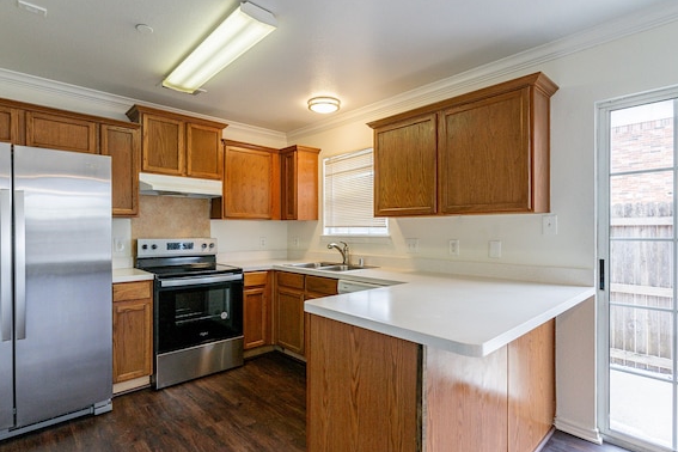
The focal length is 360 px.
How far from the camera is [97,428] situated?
228 cm

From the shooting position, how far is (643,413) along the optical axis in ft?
7.10

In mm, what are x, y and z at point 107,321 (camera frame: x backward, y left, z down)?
(-2502, 1659, 679)

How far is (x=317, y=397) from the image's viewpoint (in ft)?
5.38

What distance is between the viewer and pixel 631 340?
2.21 meters

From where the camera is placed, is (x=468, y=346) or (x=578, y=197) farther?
(x=578, y=197)

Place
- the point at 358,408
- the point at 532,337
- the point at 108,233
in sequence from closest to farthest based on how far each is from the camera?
the point at 358,408 → the point at 532,337 → the point at 108,233

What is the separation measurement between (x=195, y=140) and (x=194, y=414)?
236 cm

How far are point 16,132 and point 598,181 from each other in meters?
3.92

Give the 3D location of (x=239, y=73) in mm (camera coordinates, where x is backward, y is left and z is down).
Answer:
(-2779, 771, -1177)

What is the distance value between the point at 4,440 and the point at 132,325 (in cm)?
94

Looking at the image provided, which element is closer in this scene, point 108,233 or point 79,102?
point 108,233

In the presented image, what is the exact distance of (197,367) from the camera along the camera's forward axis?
304 cm

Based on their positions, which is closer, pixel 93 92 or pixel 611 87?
pixel 611 87

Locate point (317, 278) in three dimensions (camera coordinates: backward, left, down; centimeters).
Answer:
(-320, 20, 46)

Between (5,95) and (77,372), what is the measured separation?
7.21 feet

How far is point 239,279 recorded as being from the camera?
3337 mm

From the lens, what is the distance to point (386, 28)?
2201 millimetres

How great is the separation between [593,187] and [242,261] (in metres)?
3.28

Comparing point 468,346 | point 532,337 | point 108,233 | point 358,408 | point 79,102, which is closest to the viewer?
point 468,346

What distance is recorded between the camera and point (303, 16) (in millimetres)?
2053

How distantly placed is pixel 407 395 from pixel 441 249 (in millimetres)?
1891

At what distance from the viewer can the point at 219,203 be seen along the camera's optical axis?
12.3 feet
